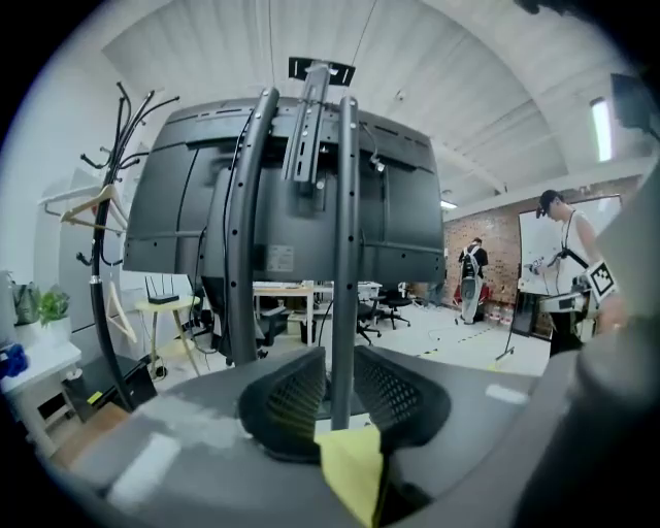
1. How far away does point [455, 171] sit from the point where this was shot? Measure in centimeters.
209.3 cm.
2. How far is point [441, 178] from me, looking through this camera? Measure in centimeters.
241.2 cm.
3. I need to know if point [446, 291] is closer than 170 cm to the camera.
No.
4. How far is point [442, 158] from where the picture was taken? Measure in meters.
1.735 m.
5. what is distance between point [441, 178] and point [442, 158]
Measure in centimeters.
83.7 cm.
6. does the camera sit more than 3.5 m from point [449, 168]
No.
